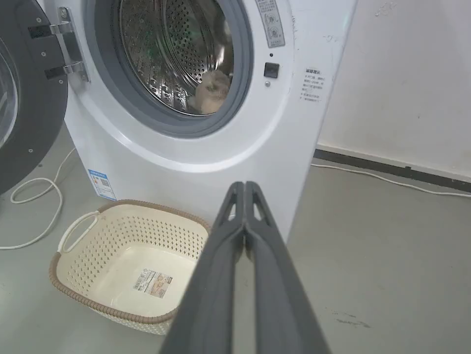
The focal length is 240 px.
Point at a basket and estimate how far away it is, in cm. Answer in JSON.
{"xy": [123, 269], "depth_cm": 61.2}
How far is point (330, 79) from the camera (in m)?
0.343
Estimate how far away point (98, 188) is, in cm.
74.2
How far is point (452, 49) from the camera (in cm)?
67.8
